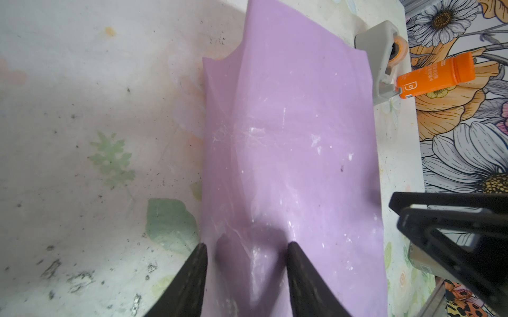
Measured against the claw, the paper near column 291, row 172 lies right.
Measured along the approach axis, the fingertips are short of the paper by two centimetres.
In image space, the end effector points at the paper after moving up.
